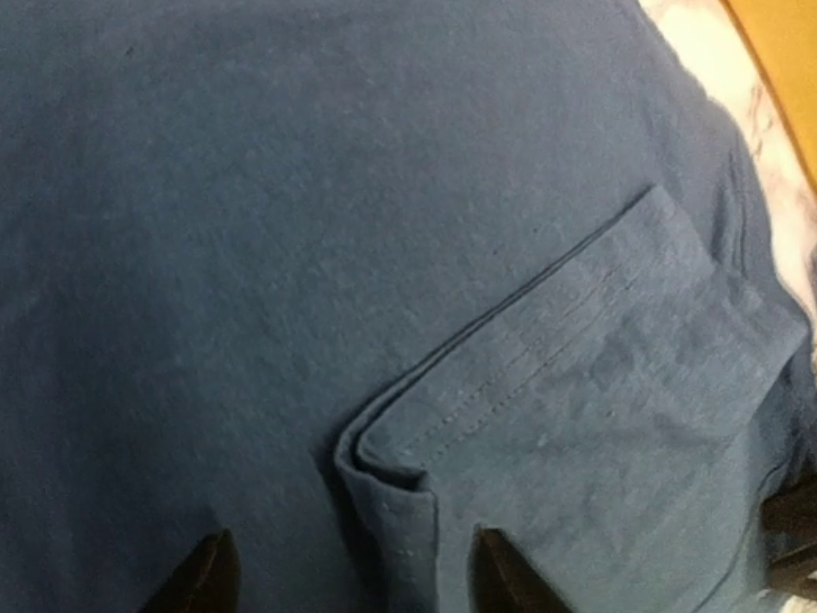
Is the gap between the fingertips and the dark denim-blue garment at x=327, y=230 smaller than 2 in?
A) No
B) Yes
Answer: A) No
